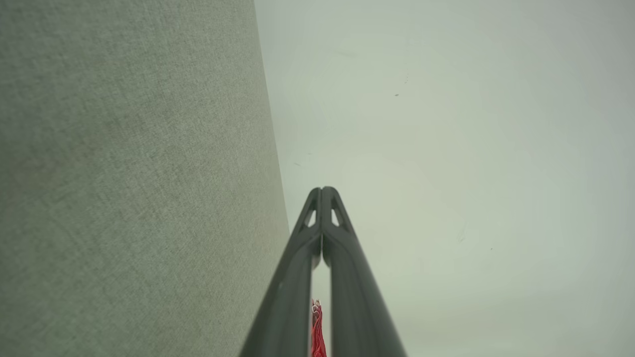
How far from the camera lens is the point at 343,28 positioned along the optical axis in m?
0.42

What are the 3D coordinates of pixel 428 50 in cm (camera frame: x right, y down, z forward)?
(19.0, -22.2, 42.2)

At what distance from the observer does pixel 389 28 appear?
0.41 m

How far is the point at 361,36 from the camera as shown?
1.380 ft

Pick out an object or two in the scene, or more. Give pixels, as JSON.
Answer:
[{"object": "garment", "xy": [316, 328]}]

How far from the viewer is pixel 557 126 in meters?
0.46

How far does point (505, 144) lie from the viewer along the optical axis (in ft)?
1.57

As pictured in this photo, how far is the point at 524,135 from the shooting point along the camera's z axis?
0.47m

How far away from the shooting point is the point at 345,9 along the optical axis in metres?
0.41

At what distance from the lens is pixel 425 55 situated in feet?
1.40

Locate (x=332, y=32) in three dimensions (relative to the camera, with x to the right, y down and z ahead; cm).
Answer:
(2.6, -25.0, 42.3)
